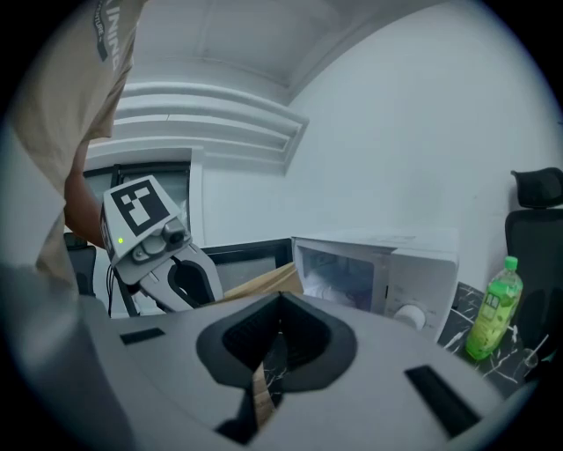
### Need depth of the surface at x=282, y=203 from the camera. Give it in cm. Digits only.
155.3

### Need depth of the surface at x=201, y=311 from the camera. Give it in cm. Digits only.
6.9

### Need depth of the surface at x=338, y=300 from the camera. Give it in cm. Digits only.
35.7

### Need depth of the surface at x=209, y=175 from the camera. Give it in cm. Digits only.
114.6

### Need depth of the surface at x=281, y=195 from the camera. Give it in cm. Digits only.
153.9

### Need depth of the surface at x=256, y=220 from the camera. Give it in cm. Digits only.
138.6

